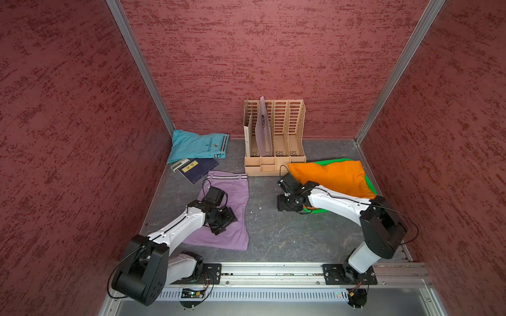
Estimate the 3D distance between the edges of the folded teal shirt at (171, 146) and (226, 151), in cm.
35.5
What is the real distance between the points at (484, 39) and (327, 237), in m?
0.855
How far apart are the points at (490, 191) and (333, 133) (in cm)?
75.3
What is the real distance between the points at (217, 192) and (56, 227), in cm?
44.9
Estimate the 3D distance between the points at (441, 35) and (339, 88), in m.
0.399
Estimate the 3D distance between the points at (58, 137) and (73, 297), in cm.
48.8
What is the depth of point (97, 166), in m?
0.663
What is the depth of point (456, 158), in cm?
65.3
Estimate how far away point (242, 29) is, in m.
0.778
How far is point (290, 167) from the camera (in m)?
0.960
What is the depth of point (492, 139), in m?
0.554
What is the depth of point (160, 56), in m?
0.870
